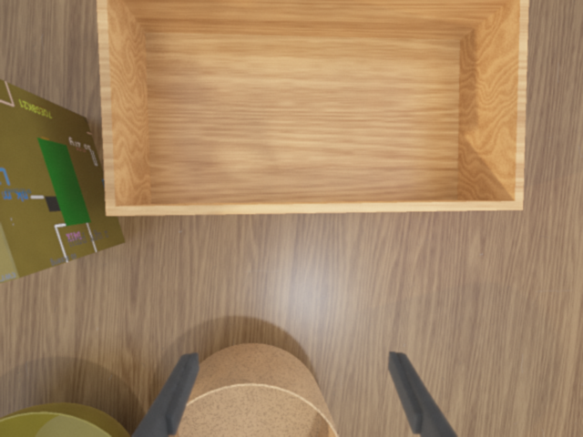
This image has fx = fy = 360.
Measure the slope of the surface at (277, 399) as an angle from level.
0°
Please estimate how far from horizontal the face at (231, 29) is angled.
90°
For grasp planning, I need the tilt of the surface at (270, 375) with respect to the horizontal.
88°
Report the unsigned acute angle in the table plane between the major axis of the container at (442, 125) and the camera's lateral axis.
1°
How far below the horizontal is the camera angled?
84°
